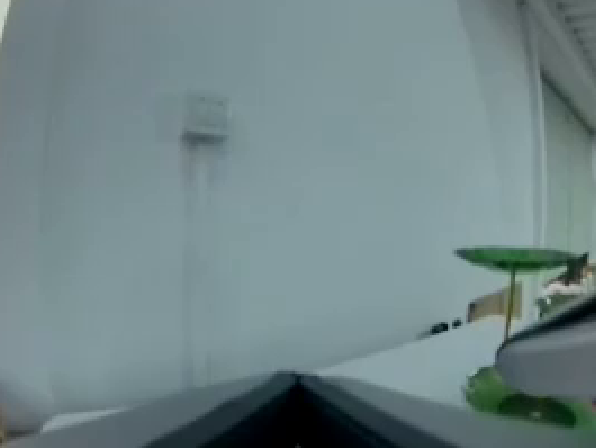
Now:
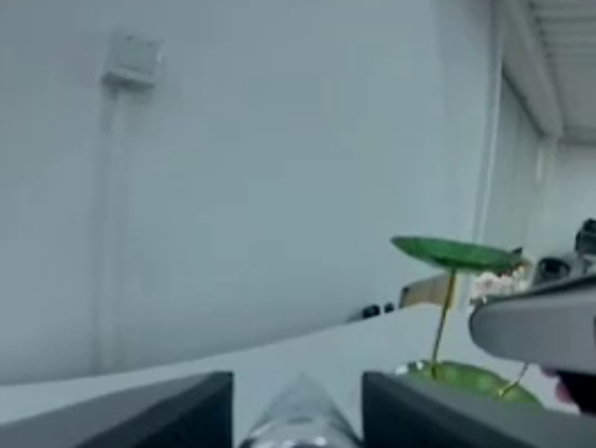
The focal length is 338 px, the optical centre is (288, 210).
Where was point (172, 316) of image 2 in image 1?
[255, 342]
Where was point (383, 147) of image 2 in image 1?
[434, 168]
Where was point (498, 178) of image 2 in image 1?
[553, 184]
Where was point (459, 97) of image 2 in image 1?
[502, 109]
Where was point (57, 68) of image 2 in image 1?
[142, 130]
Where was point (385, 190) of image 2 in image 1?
[441, 209]
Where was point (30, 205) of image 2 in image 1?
[128, 250]
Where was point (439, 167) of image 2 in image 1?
[491, 181]
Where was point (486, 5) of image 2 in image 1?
[514, 14]
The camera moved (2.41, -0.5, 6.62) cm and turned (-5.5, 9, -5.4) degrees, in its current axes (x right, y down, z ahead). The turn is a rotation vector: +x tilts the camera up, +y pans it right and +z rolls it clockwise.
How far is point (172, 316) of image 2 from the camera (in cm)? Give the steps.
Same point in image 1: (255, 342)
Lens distortion: too large to triangulate
Depth ≈ 62.4 cm
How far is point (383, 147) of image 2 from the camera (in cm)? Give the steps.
Same point in image 1: (434, 168)
Lens distortion: too large to triangulate
Depth ≈ 104.2 cm
